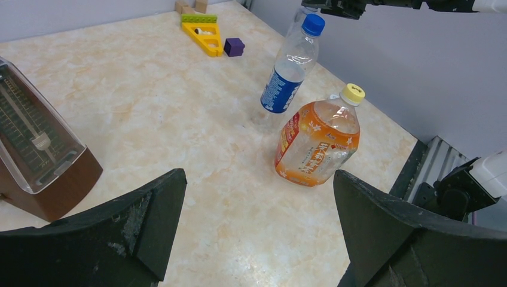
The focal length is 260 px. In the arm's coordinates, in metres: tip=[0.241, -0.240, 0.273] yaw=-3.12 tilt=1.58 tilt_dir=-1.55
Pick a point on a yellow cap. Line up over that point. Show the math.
Yellow cap: at (353, 92)
Going straight down, the gripper lands at: (203, 280)
Gap right in the picture ~ 0.150 m
Gap up in the picture ~ 0.198 m
Picture right, in the arm's axes = (cos(yaw), sin(yaw)) = (cos(-3.12), sin(-3.12)) = (-1.000, -0.022)
Picture up, in the arm's axes = (-sin(yaw), cos(yaw)) = (0.022, -1.000)
Move = gap right * picture right + gap up * picture up = 0.150 * (-1.000, -0.022) + 0.198 * (0.022, -1.000) = (-0.146, -0.201) m
Target = tip + move = (0.241, -0.240) + (-0.146, -0.201) = (0.095, -0.441) m
Distance to move = sqrt((-0.146)**2 + (-0.201)**2) = 0.248 m
Already lined up (within 0.02 m)? 0.248 >= 0.02, so no
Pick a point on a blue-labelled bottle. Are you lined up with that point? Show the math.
Blue-labelled bottle: at (298, 53)
Going straight down, the gripper lands at: (203, 280)
Gap right in the picture ~ 0.083 m
Gap up in the picture ~ 0.277 m
Picture right, in the arm's axes = (cos(yaw), sin(yaw)) = (cos(-3.12), sin(-3.12)) = (-1.000, -0.022)
Picture up, in the arm's axes = (-sin(yaw), cos(yaw)) = (0.022, -1.000)
Move = gap right * picture right + gap up * picture up = 0.083 * (-1.000, -0.022) + 0.277 * (0.022, -1.000) = (-0.077, -0.279) m
Target = tip + move = (0.241, -0.240) + (-0.077, -0.279) = (0.164, -0.519) m
Distance to move = sqrt((-0.077)**2 + (-0.279)**2) = 0.289 m
Lined up (within 0.02 m)? 0.289 >= 0.02, so no
